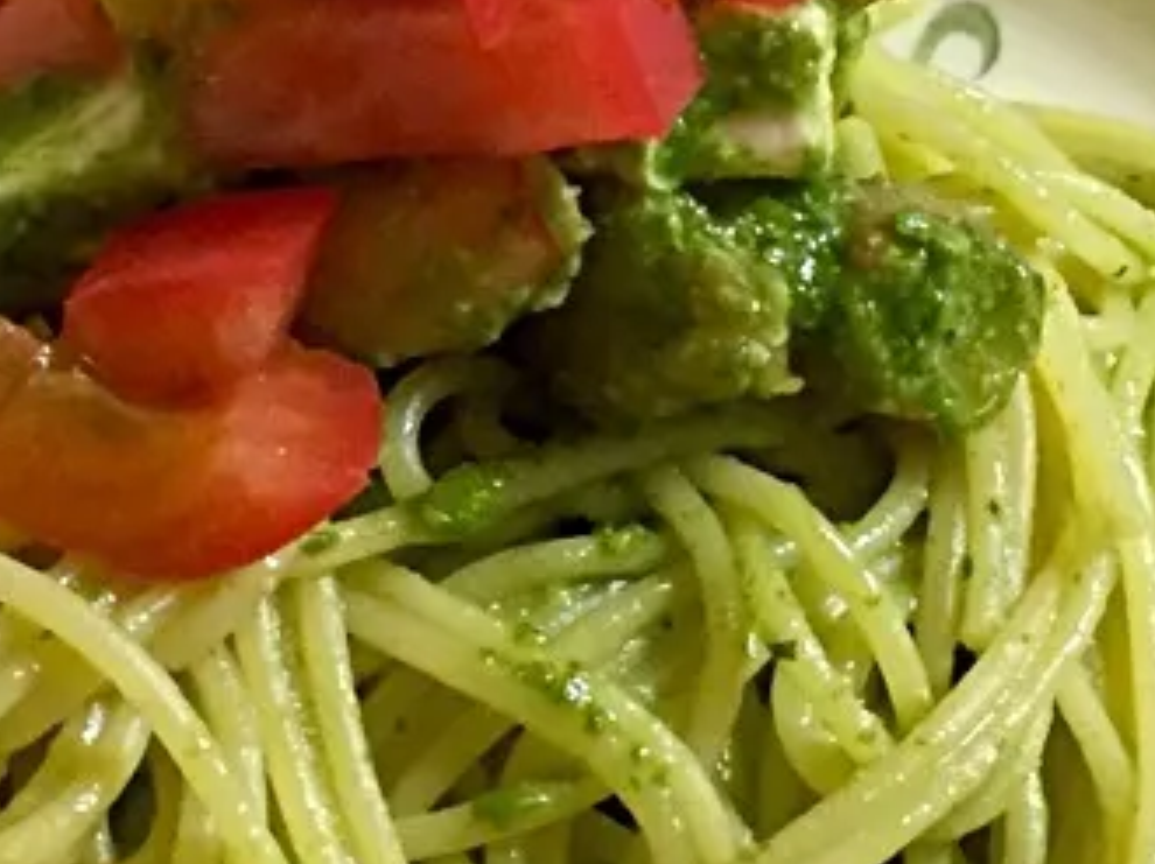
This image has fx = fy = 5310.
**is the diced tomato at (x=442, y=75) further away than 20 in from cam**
no

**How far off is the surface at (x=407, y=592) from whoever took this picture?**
41.1 cm

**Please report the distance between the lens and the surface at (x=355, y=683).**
41.3 cm

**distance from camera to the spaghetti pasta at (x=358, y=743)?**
40.6 cm

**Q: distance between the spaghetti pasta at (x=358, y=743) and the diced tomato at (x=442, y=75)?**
5.4 cm

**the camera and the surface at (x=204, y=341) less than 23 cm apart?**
no

